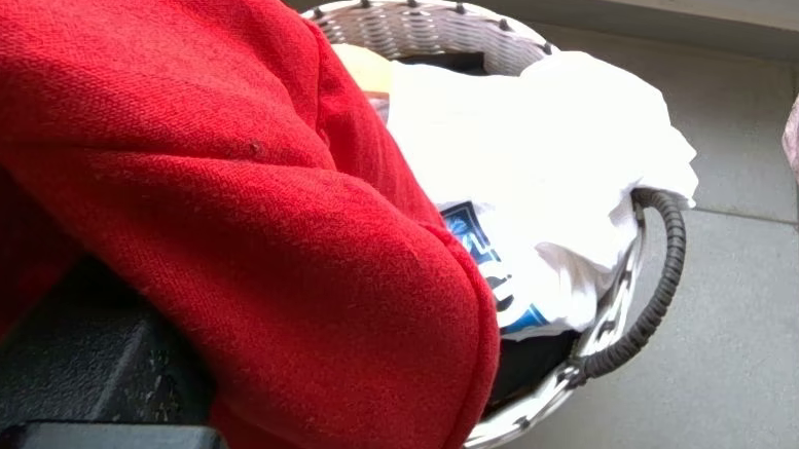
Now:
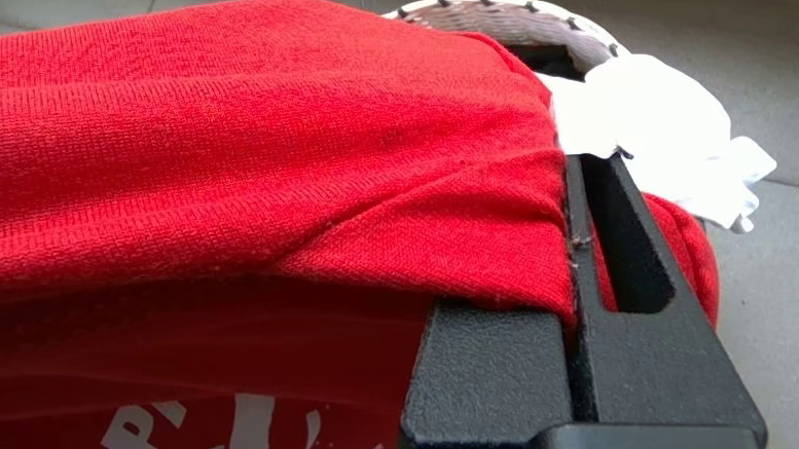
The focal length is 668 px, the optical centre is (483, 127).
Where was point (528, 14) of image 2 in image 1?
[454, 17]
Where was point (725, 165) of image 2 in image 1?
[668, 147]
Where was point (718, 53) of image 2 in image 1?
hidden
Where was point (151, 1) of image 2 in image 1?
out of view
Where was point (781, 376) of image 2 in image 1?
[660, 379]
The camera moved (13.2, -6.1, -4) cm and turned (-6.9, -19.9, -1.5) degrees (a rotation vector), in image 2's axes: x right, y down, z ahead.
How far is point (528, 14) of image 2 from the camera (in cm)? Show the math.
Match in image 1: (454, 17)
Lens distortion: small
Without the rotation = (454, 17) rotated by (6.9, 19.9, 1.5) degrees = (700, -74)
Disparity in x = 700 - 528 = 172 px
Pixels from centre = 700 - 483 = 217 px
Depth = (focal length × move right - pixels from centre × move ahead) / disparity = (668 × 13.2 - 217 × (-4)) / 172 = (8817.6 - (-868)) / 172 = 9685.6 / 172 = 56.3 cm
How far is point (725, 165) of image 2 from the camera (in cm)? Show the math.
Match in image 1: (668, 147)
Lens distortion: small
Without the rotation = (668, 147) rotated by (6.9, 19.9, 1.5) degrees = (959, 71)
Disparity in x = 959 - 725 = 234 px
Pixels from centre = 959 - 483 = 476 px
Depth = (focal length × move right - pixels from centre × move ahead) / disparity = (668 × 13.2 - 476 × (-4)) / 234 = (8817.6 - (-1904)) / 234 = 10721.6 / 234 = 45.8 cm
